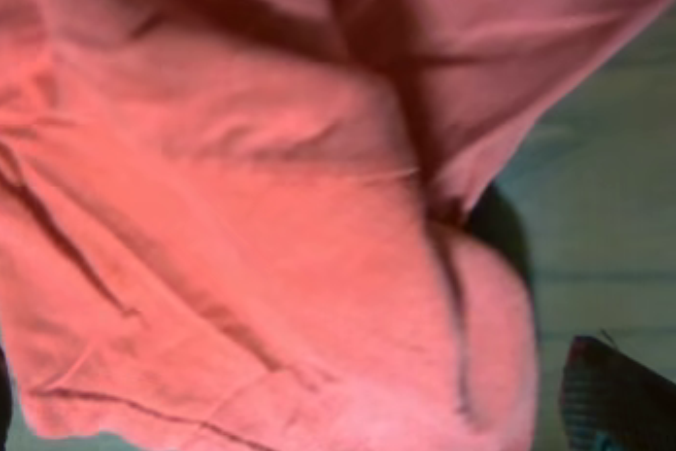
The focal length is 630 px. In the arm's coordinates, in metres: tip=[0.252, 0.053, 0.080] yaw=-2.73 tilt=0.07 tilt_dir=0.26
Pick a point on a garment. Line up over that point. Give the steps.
Garment: at (232, 26)
Going straight down, the gripper lands at: (300, 195)
Gap right in the image ≈ -0.015 m
Gap up in the image ≈ 0.039 m
Image right, in the arm's axes = (cos(yaw), sin(yaw)) = (cos(-2.73), sin(-2.73)) = (-0.916, -0.400)
Image up, in the arm's axes = (-sin(yaw), cos(yaw)) = (0.400, -0.916)
Move = gap right * image right + gap up * image up = -0.015 * (-0.916, -0.400) + 0.039 * (0.400, -0.916) = (0.029, -0.030) m
Target = tip + move = (0.252, 0.053) + (0.029, -0.030) = (0.281, 0.023) m
Length of the move = sqrt(0.029^2 + (-0.030)^2) = 0.042 m
Lined up already (within 0.02 m)? 0.042 >= 0.02, so no
